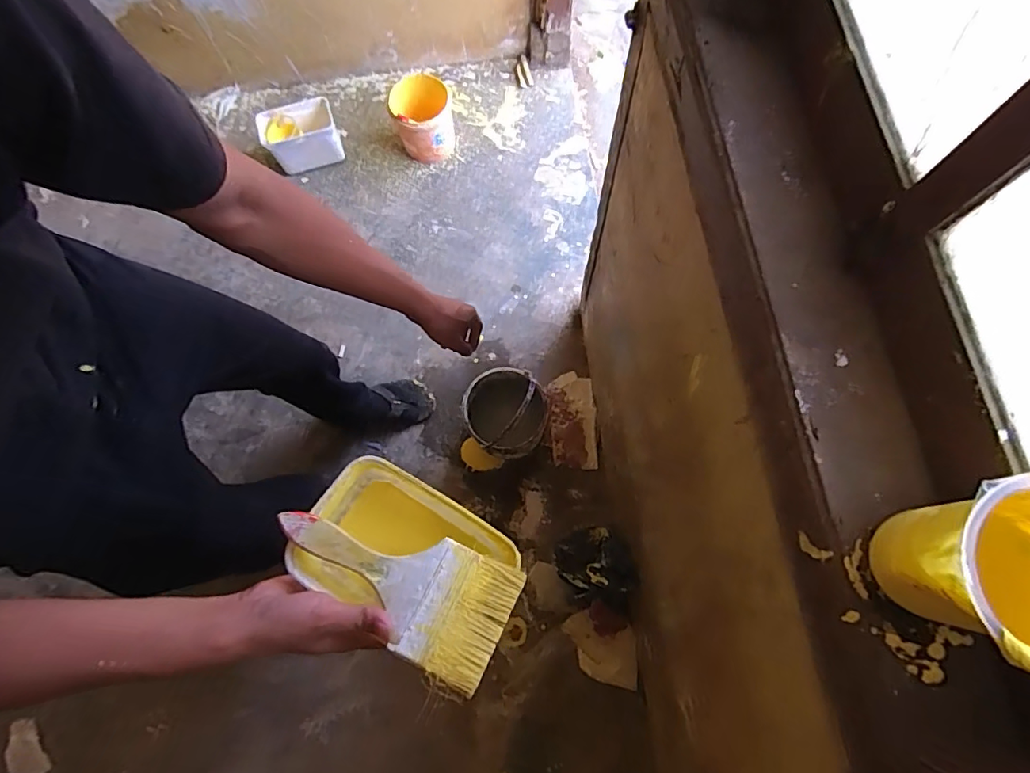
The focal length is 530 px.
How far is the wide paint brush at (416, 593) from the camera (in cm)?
42.8
